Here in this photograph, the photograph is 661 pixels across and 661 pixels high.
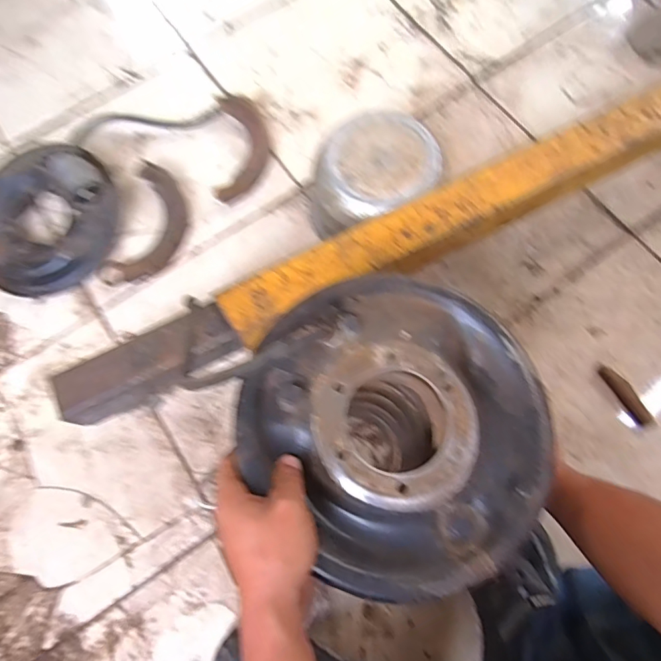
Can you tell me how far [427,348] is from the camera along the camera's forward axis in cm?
43.3

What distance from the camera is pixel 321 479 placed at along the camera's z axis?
0.390 metres

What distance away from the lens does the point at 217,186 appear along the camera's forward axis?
82.0 cm

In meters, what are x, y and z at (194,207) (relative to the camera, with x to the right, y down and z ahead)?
(-0.237, -0.215, 0.818)

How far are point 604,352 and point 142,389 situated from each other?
0.674m

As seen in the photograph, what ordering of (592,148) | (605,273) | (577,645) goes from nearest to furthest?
(577,645) → (592,148) → (605,273)

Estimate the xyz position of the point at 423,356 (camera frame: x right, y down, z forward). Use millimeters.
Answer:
(85, 23, 430)

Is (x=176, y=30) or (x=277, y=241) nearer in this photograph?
(x=277, y=241)

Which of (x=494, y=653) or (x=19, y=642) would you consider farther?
(x=19, y=642)

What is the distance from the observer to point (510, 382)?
0.431 metres

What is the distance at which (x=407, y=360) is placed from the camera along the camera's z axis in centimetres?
42.9

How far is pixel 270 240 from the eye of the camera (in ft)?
2.617

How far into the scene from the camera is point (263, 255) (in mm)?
799

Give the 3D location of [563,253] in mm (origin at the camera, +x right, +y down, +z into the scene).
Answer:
(388, -128, 780)

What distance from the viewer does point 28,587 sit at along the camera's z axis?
660 mm

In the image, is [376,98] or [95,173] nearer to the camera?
[95,173]

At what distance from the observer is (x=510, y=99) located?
2.868 feet

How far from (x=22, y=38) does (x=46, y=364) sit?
0.701 meters

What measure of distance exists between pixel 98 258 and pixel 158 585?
51.7 cm

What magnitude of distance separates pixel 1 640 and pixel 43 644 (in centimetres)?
6.1

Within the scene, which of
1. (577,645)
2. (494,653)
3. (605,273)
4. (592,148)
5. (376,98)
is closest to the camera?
(577,645)

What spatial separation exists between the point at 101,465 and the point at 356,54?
2.847 ft

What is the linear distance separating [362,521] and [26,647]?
0.578m
